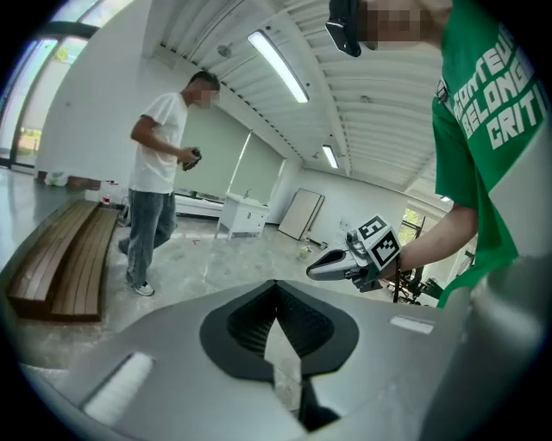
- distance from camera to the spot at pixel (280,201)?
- Approx. 5.14 meters.
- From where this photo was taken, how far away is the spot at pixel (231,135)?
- Approx. 2.78 meters.
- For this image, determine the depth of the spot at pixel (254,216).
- Approx. 2.82 meters.
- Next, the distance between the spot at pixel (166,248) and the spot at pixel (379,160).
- Approx. 4.63 meters.
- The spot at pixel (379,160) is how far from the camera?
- Approx. 2.63 meters.
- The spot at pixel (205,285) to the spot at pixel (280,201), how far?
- Approx. 4.33 meters.
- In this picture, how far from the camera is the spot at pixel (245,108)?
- Approx. 2.54 meters.
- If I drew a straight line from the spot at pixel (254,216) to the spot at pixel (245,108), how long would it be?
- Approx. 2.60 meters.
